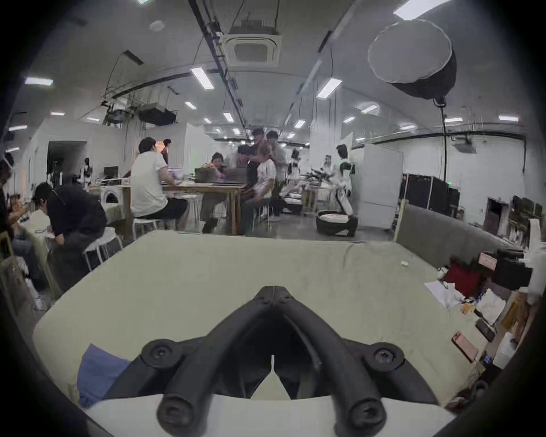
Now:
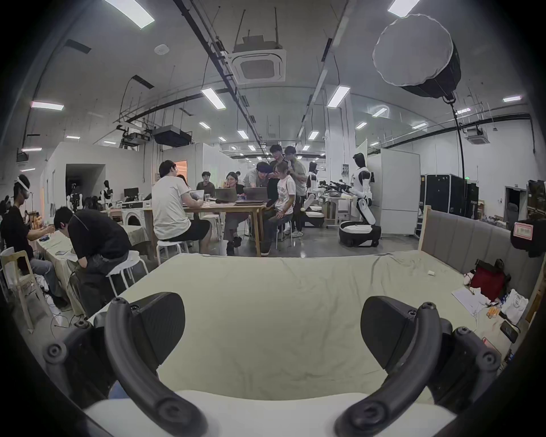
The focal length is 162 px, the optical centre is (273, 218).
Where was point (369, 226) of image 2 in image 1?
[346, 216]
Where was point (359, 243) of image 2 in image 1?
[335, 232]
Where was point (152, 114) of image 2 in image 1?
[139, 91]
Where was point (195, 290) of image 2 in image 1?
[167, 265]
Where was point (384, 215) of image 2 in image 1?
[363, 208]
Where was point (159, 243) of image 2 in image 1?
[135, 221]
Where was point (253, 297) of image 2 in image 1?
[224, 272]
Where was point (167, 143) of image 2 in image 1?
[151, 121]
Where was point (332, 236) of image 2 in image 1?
[309, 224]
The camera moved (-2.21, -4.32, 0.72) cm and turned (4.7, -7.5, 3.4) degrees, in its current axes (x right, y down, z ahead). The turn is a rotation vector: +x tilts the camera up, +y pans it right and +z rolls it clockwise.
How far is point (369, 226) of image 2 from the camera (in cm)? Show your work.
In image 1: (346, 216)
Lens distortion: too large to triangulate
Depth ≈ 237.2 cm
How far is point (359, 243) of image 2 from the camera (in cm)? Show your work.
In image 1: (335, 232)
Lens distortion: too large to triangulate
Depth ≈ 237.8 cm
